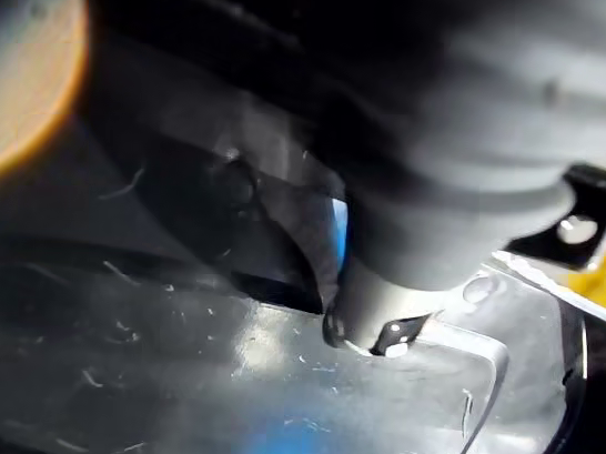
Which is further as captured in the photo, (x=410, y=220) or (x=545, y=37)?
(x=410, y=220)

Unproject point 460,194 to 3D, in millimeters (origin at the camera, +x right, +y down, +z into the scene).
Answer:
(32, -7, 68)

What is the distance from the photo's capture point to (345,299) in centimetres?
11.0

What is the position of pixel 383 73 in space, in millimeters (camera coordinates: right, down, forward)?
(15, -28, 62)

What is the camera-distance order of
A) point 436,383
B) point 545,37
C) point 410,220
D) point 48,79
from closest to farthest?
1. point 545,37
2. point 410,220
3. point 48,79
4. point 436,383

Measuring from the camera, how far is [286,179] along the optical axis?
12.8 centimetres

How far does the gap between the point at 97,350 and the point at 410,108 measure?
0.142m

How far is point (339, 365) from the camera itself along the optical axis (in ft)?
0.482

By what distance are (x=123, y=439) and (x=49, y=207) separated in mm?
102

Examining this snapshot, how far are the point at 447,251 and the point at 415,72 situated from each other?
40 mm

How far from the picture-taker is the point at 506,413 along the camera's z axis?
18.1 cm

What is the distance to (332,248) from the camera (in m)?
0.136

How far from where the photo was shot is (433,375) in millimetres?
160

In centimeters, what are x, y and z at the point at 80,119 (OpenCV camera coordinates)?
(-7.3, -3.5, 11.5)

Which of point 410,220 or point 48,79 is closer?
point 410,220

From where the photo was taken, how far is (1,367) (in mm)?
128

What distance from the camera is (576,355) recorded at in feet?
0.602

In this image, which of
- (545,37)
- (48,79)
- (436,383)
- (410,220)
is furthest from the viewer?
(436,383)

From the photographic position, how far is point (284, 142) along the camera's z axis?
0.124 meters

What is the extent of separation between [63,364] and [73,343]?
1.0 centimetres

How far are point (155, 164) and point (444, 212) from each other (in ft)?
0.321

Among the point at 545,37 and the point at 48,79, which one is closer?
the point at 545,37

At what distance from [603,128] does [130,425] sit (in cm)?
18.6
